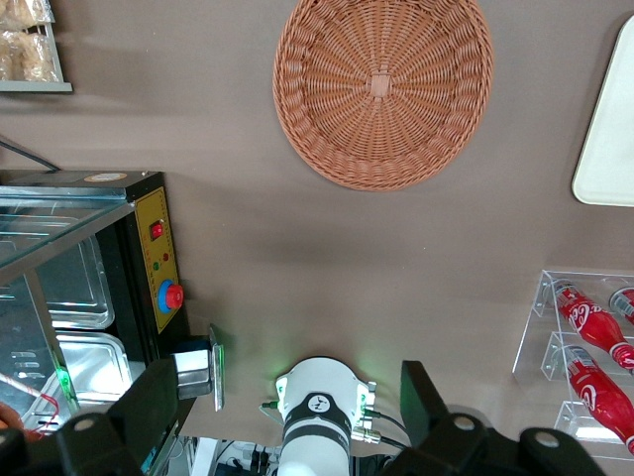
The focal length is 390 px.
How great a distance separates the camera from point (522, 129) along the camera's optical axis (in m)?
0.575

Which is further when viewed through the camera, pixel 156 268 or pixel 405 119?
pixel 156 268

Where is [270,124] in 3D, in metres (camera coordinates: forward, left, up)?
(0.604, 0.077, 0.187)

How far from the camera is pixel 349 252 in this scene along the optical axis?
2.216 feet

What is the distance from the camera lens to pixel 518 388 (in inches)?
29.66

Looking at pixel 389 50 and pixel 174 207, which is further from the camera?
pixel 174 207

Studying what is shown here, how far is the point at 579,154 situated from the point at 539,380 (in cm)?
43.3

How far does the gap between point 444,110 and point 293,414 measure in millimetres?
540

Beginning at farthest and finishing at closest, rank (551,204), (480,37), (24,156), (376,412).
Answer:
(376,412) → (24,156) → (551,204) → (480,37)

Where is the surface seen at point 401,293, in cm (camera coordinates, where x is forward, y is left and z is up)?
(69.7, -14.9, -9.0)

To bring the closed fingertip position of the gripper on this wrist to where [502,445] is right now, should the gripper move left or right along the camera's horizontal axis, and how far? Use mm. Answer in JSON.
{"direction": "right", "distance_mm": 61}

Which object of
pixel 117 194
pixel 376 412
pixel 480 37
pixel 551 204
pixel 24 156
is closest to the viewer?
pixel 480 37

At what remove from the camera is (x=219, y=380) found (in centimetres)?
74.0

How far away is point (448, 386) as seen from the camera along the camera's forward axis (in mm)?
767

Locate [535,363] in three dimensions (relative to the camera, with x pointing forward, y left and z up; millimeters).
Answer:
(727, -411, -229)

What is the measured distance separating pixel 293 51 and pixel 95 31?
31.0 centimetres

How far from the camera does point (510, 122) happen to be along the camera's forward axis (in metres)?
0.572

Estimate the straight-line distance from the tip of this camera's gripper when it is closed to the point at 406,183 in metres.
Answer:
0.446

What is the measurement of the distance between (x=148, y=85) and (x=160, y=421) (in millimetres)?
596

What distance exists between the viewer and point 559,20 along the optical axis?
0.519m

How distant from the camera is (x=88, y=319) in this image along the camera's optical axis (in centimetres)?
64.0

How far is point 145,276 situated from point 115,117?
0.264m

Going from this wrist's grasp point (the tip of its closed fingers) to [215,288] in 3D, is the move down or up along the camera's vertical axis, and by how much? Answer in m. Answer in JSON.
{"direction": "down", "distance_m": 0.032}

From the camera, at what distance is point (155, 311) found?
62.3 cm

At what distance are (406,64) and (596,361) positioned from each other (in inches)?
21.22

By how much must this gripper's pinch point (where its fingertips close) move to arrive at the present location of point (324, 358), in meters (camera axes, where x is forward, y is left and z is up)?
(0.575, -0.021, -0.169)

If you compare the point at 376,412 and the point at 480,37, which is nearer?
the point at 480,37
